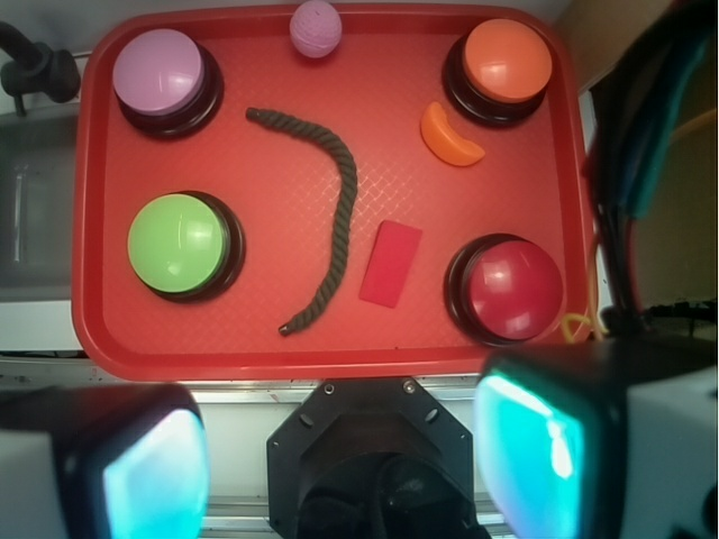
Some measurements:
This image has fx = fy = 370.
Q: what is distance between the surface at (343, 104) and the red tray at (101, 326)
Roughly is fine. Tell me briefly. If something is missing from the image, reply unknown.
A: Looks like 10 in.
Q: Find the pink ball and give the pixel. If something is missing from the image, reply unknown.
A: (316, 27)
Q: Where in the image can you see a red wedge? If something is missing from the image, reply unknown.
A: (390, 263)
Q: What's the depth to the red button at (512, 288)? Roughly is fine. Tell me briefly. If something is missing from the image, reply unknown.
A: 10 in.
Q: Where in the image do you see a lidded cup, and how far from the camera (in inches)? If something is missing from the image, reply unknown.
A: unknown
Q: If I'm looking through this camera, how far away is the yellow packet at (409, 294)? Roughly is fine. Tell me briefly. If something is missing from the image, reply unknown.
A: unknown
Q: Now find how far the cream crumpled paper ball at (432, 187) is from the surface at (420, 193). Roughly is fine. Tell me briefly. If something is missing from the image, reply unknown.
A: unknown
